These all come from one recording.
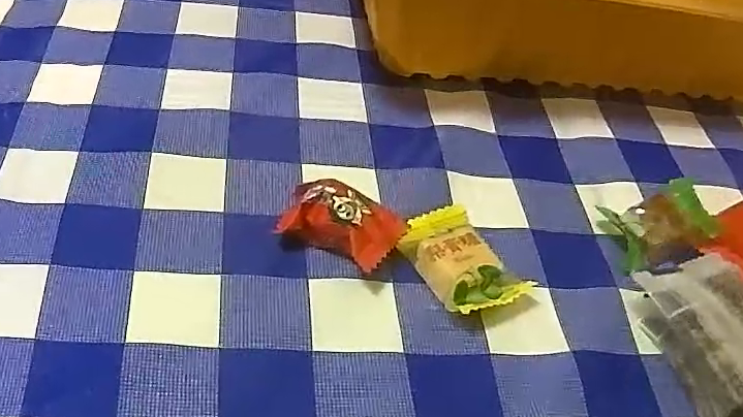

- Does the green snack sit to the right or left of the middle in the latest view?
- right
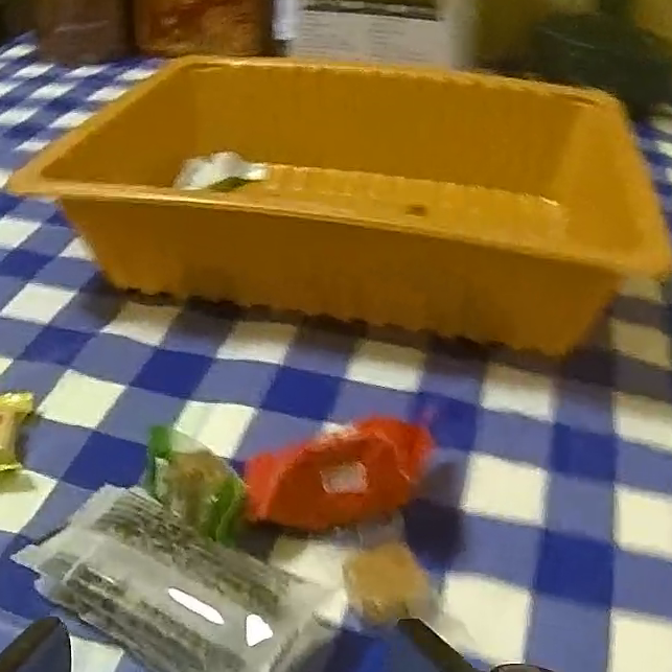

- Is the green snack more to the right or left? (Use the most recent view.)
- left
